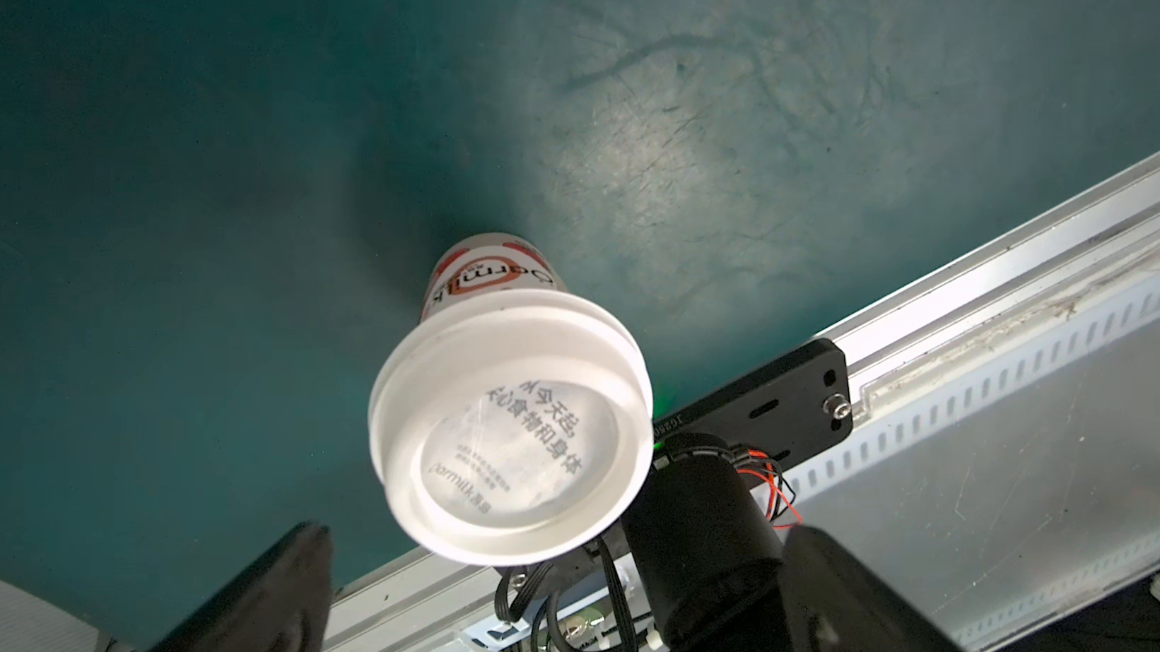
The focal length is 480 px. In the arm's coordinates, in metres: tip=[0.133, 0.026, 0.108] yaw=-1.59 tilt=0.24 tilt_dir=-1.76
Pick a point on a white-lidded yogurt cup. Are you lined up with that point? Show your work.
White-lidded yogurt cup: pixel (512, 392)
Where the gripper would land: (541, 477)
Offset right in the image: about -0.005 m
Offset up in the image: about 0.025 m
Image right, in the arm's axes = (cos(yaw), sin(yaw)) = (cos(-1.59), sin(-1.59)) = (-0.019, -1.000)
Image up, in the arm's axes = (-sin(yaw), cos(yaw)) = (1.000, -0.019)
Move = offset right * image right + offset up * image up = -0.005 * (-0.019, -1.000) + 0.025 * (1.000, -0.019) = (0.025, 0.005) m
Target = tip + move = (0.133, 0.026) + (0.025, 0.005) = (0.158, 0.031) m
Distance to move = sqrt(0.025^2 + 0.005^2) = 0.025 m
Lined up (within 0.02 m)? 0.025 >= 0.02, so no
